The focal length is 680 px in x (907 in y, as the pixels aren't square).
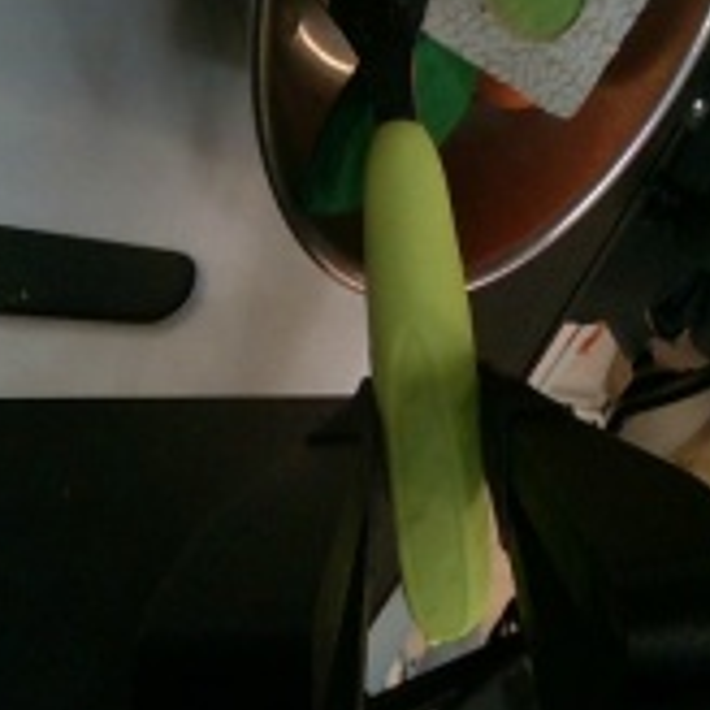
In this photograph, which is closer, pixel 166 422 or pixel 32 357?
pixel 32 357

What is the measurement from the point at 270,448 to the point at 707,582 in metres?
0.217

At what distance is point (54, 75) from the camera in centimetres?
14.8

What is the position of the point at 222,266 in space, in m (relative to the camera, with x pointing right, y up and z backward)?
(-0.039, 0.020, -0.205)

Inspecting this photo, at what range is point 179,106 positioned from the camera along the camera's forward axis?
0.167 metres

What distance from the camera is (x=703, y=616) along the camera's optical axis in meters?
0.070

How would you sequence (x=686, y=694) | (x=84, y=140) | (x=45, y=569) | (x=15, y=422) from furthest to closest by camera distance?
(x=45, y=569), (x=15, y=422), (x=84, y=140), (x=686, y=694)

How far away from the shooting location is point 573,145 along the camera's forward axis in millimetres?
186

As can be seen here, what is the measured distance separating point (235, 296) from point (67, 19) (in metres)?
0.086

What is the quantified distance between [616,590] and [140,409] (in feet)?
0.593

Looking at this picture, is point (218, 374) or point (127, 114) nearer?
point (127, 114)

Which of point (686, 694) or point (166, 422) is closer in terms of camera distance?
point (686, 694)

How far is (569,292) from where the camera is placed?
0.327m

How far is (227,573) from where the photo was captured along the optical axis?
82 millimetres

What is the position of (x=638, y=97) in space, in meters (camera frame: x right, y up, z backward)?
(0.079, 0.053, -0.178)

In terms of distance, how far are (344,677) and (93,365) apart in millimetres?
125

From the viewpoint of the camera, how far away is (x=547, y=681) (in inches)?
4.27

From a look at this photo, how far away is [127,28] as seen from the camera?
0.149m

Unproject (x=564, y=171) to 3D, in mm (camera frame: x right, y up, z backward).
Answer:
(60, 39, -186)

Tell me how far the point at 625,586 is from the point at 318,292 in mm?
171

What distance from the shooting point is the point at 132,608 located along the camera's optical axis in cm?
29.2

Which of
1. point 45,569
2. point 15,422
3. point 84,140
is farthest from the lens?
point 45,569

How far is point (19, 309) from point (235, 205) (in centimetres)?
5.9
